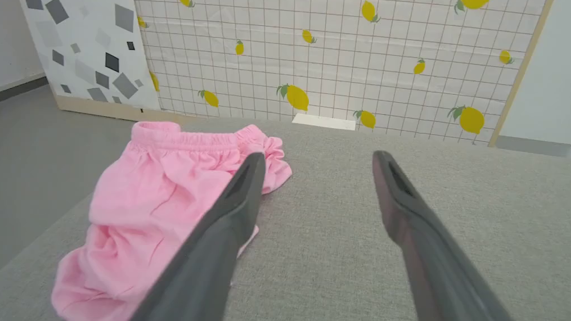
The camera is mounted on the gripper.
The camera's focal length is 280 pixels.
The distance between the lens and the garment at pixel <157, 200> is 23.2 cm.
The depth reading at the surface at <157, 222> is 21.3 cm.
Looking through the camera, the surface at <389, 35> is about 77.2 cm away.
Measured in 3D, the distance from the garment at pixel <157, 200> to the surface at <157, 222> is 2.5 cm.
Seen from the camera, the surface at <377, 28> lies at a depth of 77.0 cm.
